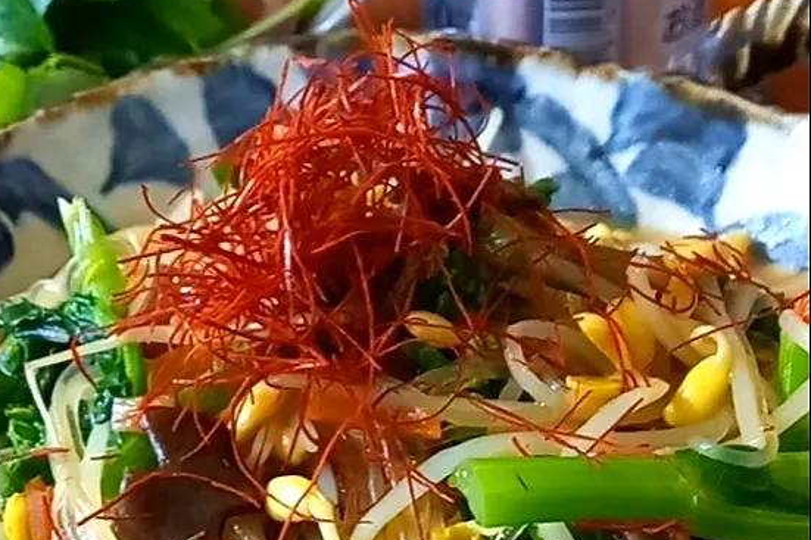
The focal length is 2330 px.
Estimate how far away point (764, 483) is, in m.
0.375
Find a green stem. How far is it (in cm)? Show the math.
Pixel: (643, 495)
Endpoints: (449, 481), (805, 501)
Span in pixels = √((805 - 449)² + (501 - 481)²) = 357 px
True span ≈ 5.7 cm
Distance from the camera = focal length × true span / span in pixels = 2330 × 5.7 / 357 = 37.2 cm
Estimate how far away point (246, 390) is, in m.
0.395
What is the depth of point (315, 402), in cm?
39.2
